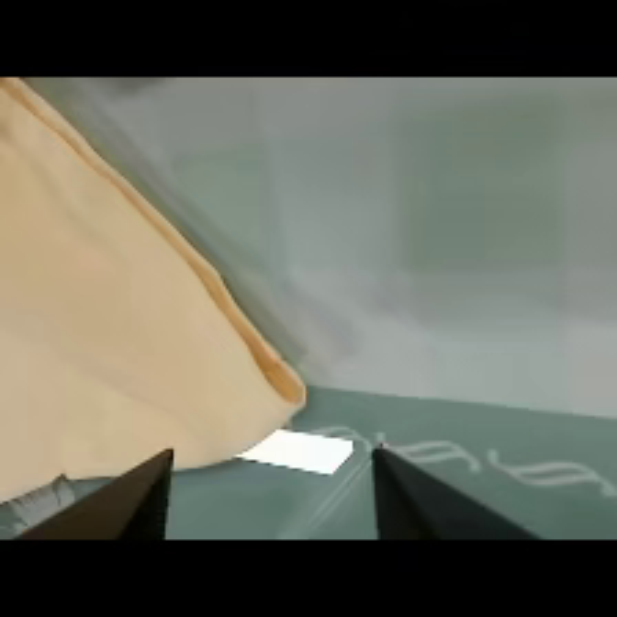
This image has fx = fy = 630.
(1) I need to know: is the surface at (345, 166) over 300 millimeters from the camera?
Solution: No.
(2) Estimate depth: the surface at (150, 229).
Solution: 226 millimeters.
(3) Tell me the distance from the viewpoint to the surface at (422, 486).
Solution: 163 millimeters.
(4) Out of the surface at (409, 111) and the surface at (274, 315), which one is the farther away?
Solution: The surface at (274, 315).
